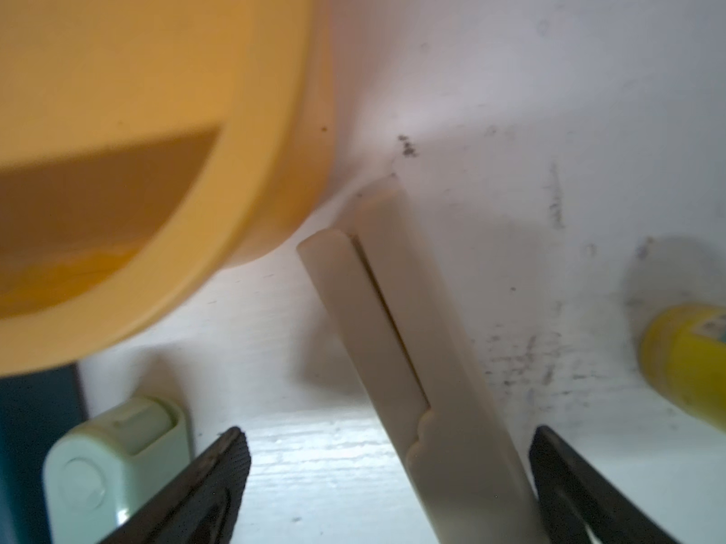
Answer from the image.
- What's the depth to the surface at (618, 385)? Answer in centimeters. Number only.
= 10.0
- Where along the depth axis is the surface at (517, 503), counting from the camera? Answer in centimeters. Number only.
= 8.1
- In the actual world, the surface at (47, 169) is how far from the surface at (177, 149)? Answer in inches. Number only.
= 2.1
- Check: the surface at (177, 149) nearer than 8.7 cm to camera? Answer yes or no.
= No.
